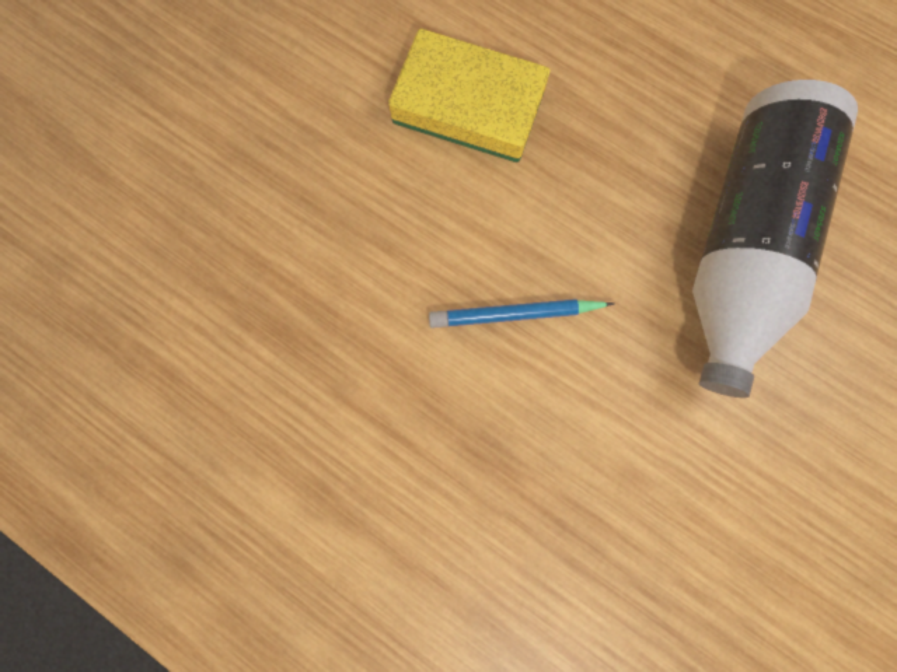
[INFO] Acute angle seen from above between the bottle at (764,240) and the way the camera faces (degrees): 21
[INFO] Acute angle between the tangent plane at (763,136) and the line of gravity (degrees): 37
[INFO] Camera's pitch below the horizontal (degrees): 79
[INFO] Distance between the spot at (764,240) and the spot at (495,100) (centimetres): 21
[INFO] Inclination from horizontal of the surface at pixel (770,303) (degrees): 27
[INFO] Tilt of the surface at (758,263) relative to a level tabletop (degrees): 23
